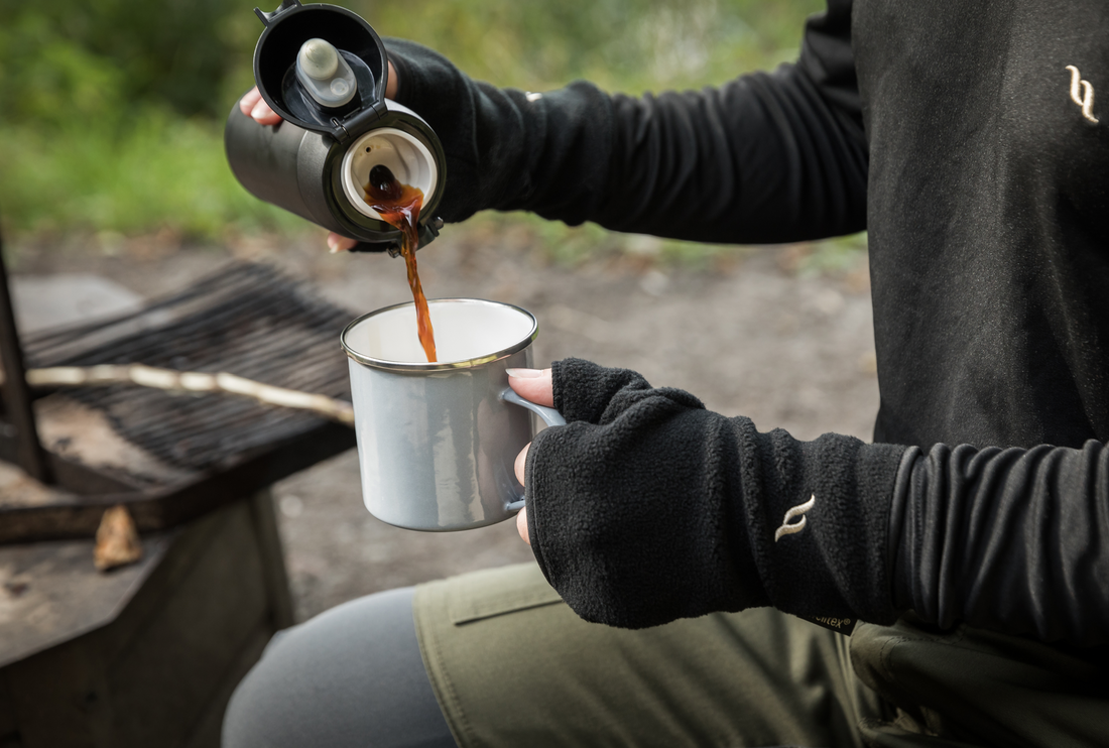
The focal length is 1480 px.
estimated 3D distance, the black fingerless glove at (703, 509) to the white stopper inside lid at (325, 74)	25 cm
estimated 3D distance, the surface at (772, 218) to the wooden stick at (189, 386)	38 cm
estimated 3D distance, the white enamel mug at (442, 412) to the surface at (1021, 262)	26 cm
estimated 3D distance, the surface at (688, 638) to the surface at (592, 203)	25 cm
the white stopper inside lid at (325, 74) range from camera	65 cm
